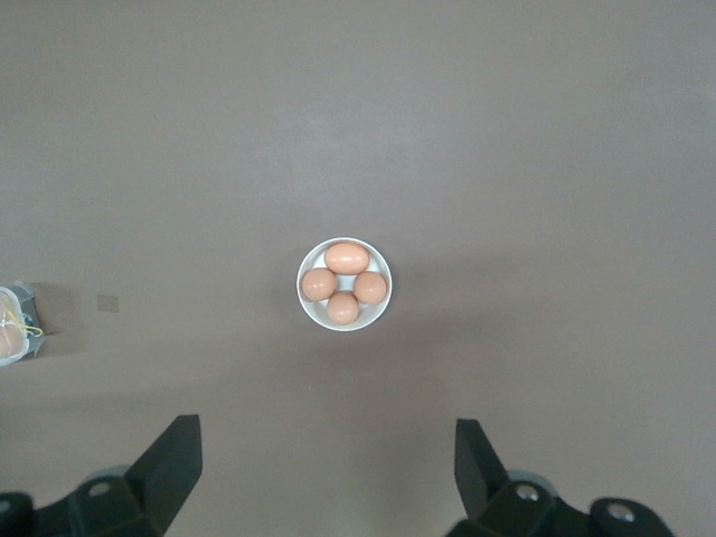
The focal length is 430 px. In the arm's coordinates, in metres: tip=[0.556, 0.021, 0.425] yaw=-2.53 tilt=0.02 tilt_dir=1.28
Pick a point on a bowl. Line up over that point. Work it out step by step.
Bowl: at (345, 284)
Spot straight below the gripper: (353, 276)
Error right in the picture: about -0.012 m
Error up in the picture: about -0.012 m
Picture right, in the arm's axes = (cos(yaw), sin(yaw)) = (cos(-2.53), sin(-2.53)) = (-0.819, -0.574)
Picture up, in the arm's axes = (-sin(yaw), cos(yaw)) = (0.574, -0.819)
Move = error right * picture right + error up * picture up = -0.012 * (-0.819, -0.574) + (-0.012) * (0.574, -0.819) = (0.003, 0.017) m
Goal = tip + move = (0.556, 0.021) + (0.003, 0.017) = (0.559, 0.038) m
Distance to move = sqrt(0.003^2 + 0.017^2) = 0.017 m
Lined up to begin with (within 0.02 m)? 0.017 < 0.02, so yes
